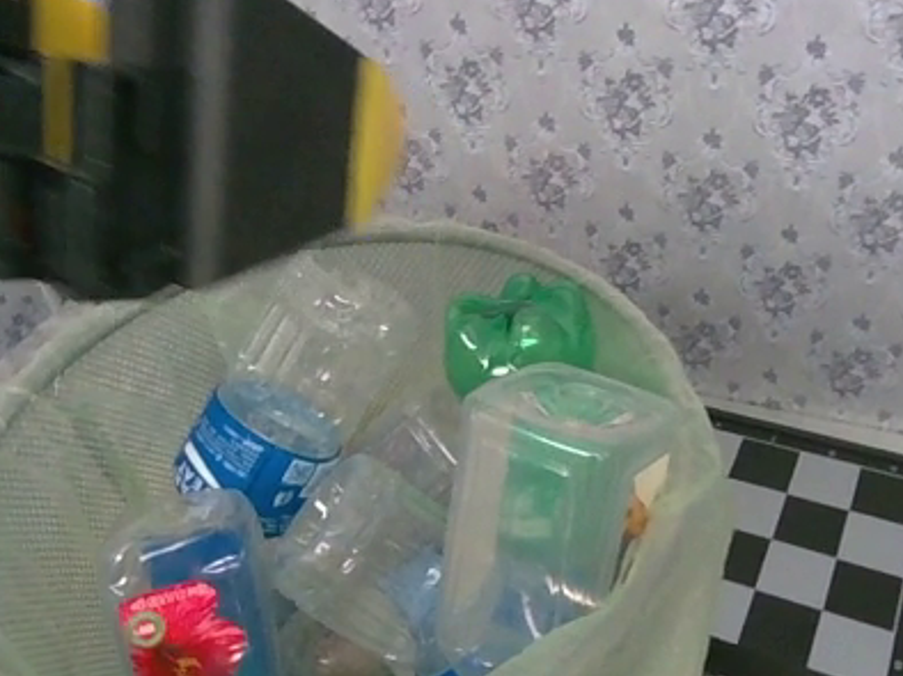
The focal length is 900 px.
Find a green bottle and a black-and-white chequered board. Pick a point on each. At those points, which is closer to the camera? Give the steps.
Green bottle: at (530, 324), depth ≈ 33.6 cm
Black-and-white chequered board: at (826, 606), depth ≈ 52.2 cm
Depths: 33.6 < 52.2
Closer: green bottle
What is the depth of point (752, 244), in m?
0.628
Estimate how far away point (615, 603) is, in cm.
24.7
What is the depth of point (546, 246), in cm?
69.7
